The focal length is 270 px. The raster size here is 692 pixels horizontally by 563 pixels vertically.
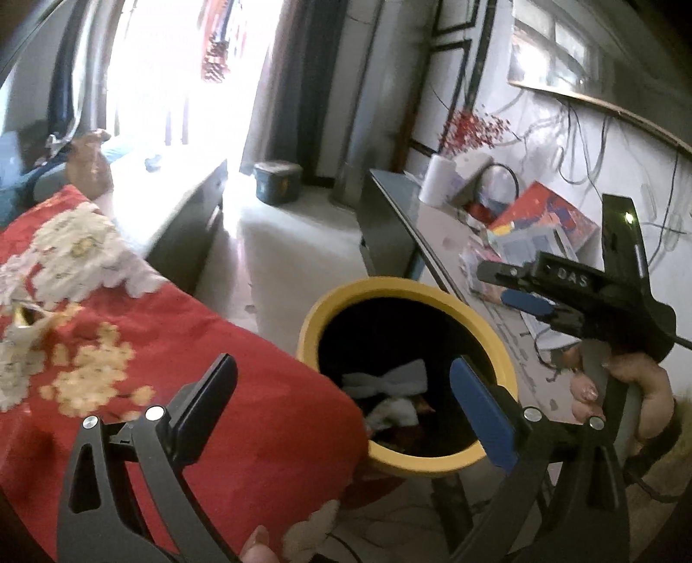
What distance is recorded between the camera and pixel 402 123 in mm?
1511

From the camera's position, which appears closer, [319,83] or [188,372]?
[188,372]

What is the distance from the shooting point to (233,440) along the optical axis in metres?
0.121

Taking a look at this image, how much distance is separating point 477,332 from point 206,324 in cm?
33.3

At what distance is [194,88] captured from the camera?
4.941ft

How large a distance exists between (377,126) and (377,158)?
0.746 ft

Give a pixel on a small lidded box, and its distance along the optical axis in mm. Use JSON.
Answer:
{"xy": [277, 182], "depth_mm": 1579}

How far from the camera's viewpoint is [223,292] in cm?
100.0

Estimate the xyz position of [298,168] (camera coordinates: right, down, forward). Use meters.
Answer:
(-0.307, -0.774, 1.646)

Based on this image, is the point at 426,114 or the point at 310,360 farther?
the point at 426,114

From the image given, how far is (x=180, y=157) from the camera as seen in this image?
1005 millimetres

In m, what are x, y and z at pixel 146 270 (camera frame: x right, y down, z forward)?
(-0.191, -0.014, 0.205)

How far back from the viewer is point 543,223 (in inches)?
24.03

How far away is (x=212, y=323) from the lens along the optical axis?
184 mm

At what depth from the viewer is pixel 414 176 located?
3.858ft

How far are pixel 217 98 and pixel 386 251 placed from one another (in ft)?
8.003

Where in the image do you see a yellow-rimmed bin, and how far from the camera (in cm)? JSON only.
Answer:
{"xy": [389, 288], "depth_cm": 36.8}

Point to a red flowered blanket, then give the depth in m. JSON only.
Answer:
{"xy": [173, 347], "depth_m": 0.160}

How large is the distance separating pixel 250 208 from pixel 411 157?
1.123 meters

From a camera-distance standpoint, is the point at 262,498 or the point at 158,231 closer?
the point at 262,498
